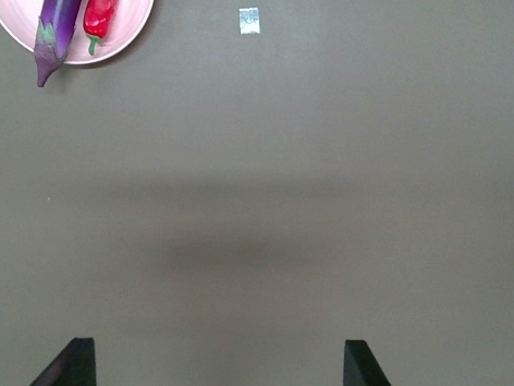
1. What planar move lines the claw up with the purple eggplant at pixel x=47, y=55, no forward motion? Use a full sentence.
Lining the jaws up with the purple eggplant at pixel x=47, y=55 requires a translation of 21.7 cm to the left and 18.4 cm up.
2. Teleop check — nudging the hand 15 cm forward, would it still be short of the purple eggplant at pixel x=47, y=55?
Yes
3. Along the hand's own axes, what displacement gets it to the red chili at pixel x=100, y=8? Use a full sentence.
The hand-frame displacement from the fingertips to the red chili at pixel x=100, y=8 is 16.1 cm to the left, 24.1 cm up and 34.4 cm forward.
